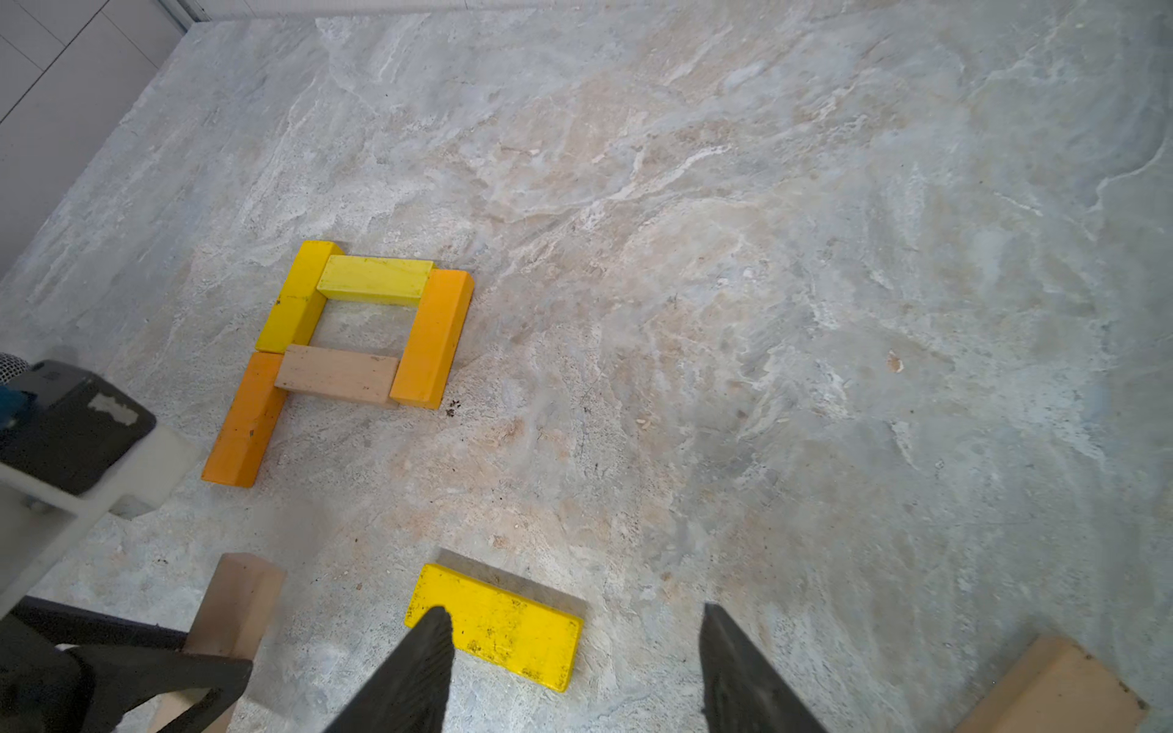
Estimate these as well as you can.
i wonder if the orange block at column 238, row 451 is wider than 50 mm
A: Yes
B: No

B: No

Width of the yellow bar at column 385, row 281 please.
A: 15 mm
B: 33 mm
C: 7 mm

B: 33 mm

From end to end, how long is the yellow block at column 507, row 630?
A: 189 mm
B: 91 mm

B: 91 mm

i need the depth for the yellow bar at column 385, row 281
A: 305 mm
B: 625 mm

A: 305 mm

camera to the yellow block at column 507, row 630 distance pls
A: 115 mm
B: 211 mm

B: 211 mm

